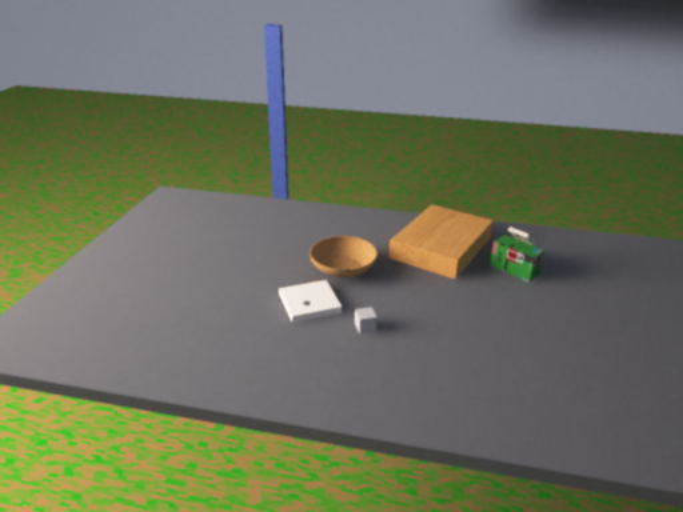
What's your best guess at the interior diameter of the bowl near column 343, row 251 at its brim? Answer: 0.136 meters
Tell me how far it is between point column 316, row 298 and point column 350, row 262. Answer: 0.162 meters
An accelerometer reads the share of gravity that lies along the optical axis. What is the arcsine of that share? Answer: 31 deg
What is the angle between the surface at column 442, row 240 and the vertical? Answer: 90 deg
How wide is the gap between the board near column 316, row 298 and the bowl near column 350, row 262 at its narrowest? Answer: 0.014 meters
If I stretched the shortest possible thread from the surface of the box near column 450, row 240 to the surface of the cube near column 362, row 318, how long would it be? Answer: 0.218 meters
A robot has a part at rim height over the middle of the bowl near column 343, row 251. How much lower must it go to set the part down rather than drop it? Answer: 0.036 meters
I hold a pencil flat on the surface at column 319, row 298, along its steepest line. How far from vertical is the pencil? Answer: 90 deg
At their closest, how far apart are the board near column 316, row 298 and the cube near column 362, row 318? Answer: 0.040 meters
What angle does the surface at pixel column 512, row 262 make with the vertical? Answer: 0 deg
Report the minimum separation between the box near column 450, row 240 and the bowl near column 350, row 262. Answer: 0.041 meters
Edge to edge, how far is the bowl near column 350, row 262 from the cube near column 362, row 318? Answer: 0.118 meters
